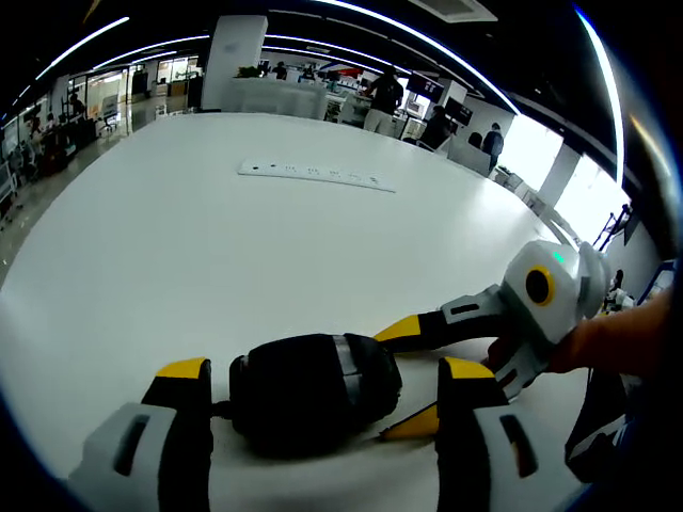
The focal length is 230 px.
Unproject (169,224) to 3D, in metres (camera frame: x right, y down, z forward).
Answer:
(-0.197, -0.042, 0.213)

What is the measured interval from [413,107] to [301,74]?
2.882 metres

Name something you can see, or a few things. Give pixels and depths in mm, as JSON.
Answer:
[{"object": "tape measure", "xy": [311, 389], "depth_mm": 71}]

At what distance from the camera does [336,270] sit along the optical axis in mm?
231

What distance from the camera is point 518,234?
55.7cm

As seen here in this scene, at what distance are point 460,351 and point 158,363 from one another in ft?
0.897

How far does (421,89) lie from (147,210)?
3.664 m

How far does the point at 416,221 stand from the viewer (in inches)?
14.22

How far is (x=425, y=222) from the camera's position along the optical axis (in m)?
0.368

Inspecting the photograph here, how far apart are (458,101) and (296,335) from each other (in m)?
4.140

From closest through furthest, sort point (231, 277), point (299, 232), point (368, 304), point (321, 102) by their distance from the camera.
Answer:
point (231, 277)
point (368, 304)
point (299, 232)
point (321, 102)

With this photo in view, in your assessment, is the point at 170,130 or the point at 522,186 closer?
the point at 170,130

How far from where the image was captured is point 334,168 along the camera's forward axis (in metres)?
0.432

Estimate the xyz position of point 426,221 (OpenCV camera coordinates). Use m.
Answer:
(0.162, -0.068, 0.372)

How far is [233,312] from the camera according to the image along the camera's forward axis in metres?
0.169

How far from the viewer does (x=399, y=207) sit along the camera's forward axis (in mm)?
380

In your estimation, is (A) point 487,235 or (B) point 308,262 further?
(A) point 487,235

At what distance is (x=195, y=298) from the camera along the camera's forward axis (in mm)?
165
